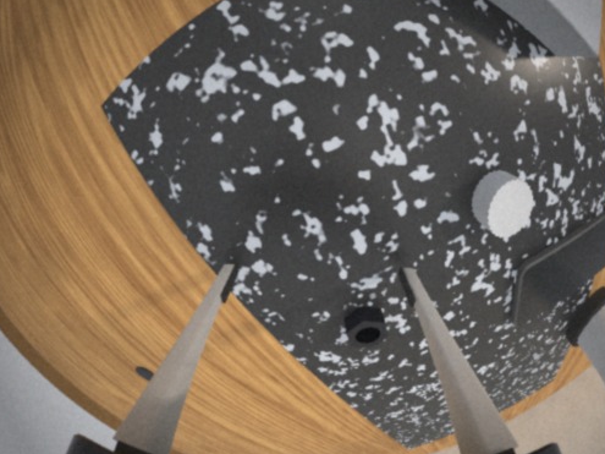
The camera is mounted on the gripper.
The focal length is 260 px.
Measured from the camera, the farther of the coin at column 144, row 372 and the cap at column 502, row 203 is the coin.
A string stretched from the nut at column 367, row 334 to the spot at pixel column 86, row 180 would measure 21.2cm.
The real-world distance between the coin at column 144, row 372 and the spot at pixel column 535, row 438 is approximately 73.9cm.
Measured from the camera, the closer of the spot at pixel column 364, row 409 and the spot at pixel column 361, row 261 is the spot at pixel column 361, row 261.
In camera coordinates, the phone at column 566, row 264 has a depth of 13.3cm.
The spot at pixel column 86, row 180 has a depth from the camera of 12.5cm.
